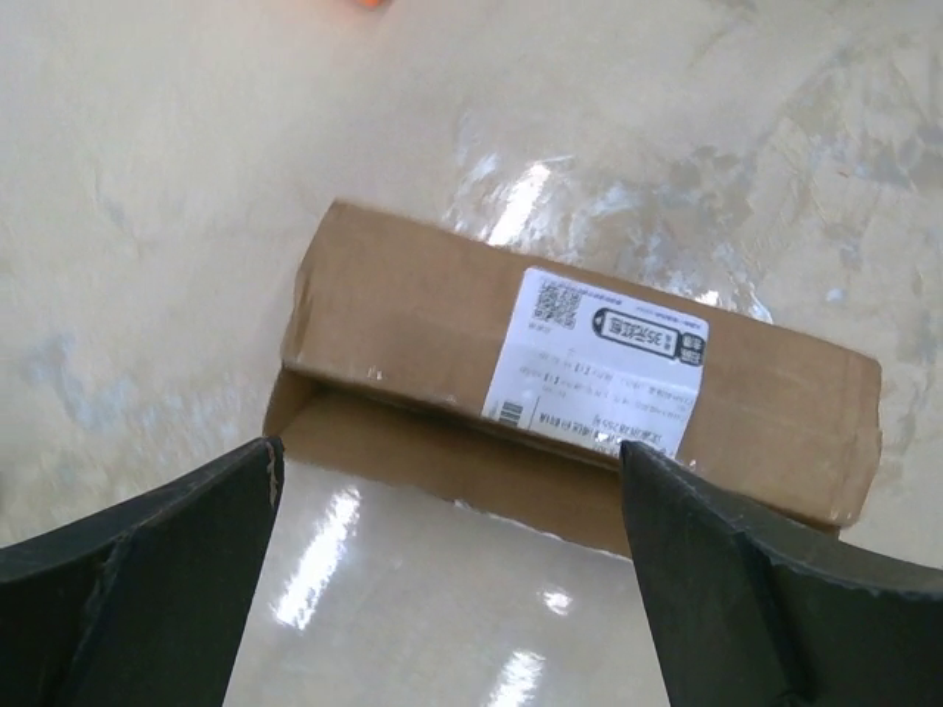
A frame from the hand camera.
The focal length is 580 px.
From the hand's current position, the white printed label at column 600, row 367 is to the right.
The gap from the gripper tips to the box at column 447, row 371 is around 7.2 cm.
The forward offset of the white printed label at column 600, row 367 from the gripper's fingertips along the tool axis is 6.1 cm.
